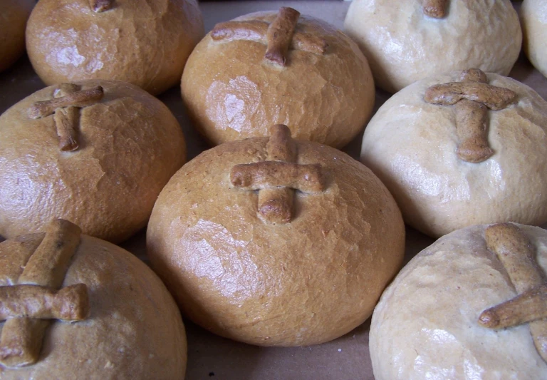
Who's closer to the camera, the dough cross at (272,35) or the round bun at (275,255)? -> round bun
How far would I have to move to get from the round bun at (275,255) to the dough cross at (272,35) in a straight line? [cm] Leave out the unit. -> 21
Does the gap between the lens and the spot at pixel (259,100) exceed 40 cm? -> Yes.
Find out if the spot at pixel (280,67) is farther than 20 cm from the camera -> Yes.
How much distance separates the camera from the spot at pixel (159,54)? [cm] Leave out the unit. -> 66
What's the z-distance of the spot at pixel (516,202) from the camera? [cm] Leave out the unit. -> 54
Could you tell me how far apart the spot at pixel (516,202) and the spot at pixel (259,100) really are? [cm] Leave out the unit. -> 22
